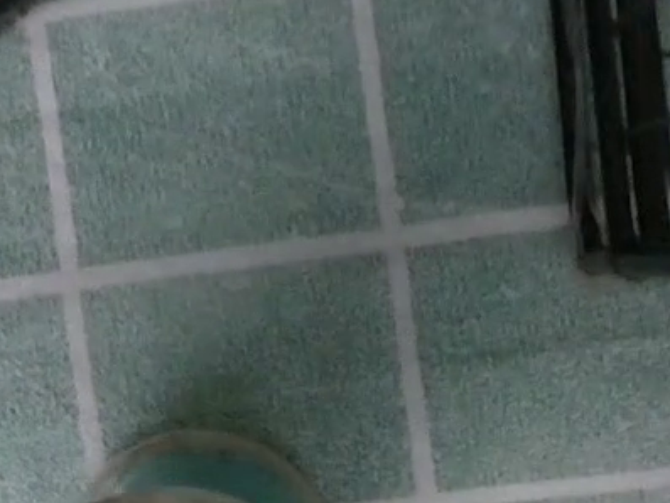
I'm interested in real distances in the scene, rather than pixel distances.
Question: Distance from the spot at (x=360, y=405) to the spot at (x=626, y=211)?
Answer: 0.048 m

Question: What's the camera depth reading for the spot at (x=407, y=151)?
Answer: 0.233 m

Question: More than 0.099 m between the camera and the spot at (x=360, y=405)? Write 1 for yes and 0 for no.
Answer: 1

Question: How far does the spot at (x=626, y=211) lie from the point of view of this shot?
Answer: 0.219 m

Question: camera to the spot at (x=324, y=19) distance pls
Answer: 0.234 m

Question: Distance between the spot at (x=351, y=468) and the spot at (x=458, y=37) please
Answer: 0.067 m

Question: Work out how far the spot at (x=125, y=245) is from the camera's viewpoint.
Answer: 0.230 m

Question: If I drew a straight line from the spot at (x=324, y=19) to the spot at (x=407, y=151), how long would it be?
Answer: 0.024 m

